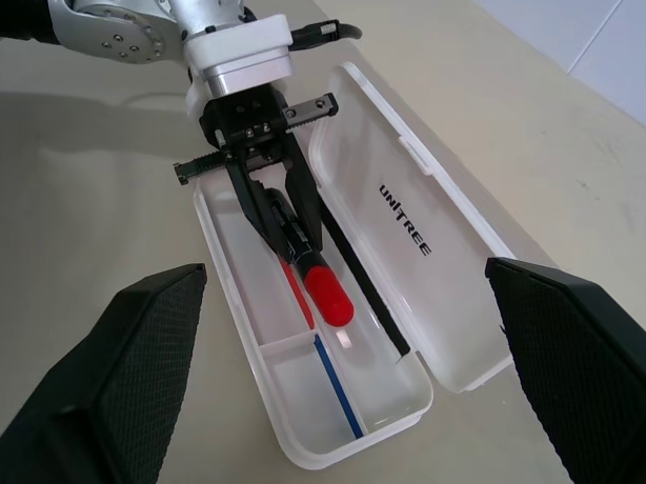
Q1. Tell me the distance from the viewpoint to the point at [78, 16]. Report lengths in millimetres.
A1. Looks like 239 millimetres.

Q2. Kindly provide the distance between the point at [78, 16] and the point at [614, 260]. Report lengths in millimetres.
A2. Best guess: 442 millimetres.

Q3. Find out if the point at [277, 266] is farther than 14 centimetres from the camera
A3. yes

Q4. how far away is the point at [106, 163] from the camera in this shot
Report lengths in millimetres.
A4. I'd say 293 millimetres.

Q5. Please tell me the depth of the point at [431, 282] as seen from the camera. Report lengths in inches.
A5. Estimated at 8.8 inches.

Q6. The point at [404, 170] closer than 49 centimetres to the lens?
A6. yes

